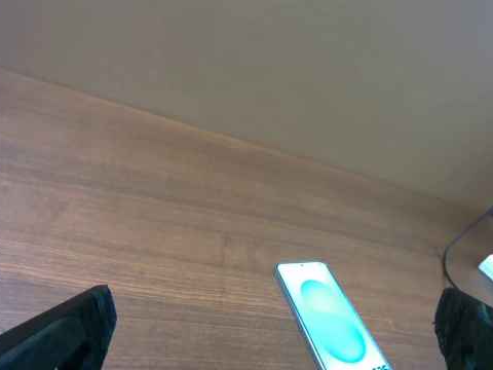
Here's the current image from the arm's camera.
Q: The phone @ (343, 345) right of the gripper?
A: yes
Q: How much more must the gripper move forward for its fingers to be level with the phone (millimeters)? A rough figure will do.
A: around 141 millimeters
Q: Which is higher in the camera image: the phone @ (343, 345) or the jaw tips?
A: the jaw tips
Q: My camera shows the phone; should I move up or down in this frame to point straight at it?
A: down
